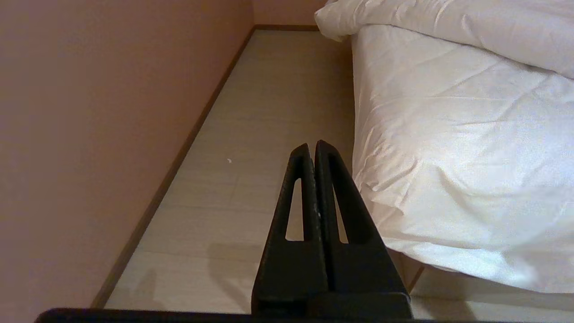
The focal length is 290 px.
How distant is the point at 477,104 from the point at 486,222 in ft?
0.71

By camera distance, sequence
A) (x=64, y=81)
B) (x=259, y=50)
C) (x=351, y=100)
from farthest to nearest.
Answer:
(x=259, y=50) → (x=351, y=100) → (x=64, y=81)

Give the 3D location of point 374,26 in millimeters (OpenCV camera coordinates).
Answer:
(268, -428, 894)

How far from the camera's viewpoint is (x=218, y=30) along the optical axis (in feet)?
5.28

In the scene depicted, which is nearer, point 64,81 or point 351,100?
point 64,81

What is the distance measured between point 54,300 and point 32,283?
0.279 ft

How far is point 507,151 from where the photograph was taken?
478 mm

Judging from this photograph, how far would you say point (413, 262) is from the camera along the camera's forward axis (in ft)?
2.54

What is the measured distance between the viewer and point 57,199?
668 millimetres

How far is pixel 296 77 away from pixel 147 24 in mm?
987

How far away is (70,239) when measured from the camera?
0.71 meters

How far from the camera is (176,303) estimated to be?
853 mm

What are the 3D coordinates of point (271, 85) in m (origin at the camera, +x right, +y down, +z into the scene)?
(-0.094, -0.470, 1.732)

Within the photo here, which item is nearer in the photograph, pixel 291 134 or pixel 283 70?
pixel 291 134

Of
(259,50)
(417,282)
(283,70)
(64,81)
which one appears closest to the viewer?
(64,81)

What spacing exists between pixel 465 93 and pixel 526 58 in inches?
8.19

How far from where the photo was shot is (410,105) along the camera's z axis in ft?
1.81

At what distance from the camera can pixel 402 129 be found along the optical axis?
0.52 m

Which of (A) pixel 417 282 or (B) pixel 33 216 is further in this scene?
(A) pixel 417 282

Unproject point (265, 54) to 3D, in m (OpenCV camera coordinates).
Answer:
(-0.153, -0.784, 2.058)

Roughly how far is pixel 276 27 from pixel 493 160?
234.3cm

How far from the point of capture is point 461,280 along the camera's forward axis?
783 mm

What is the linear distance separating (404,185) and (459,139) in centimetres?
12.0
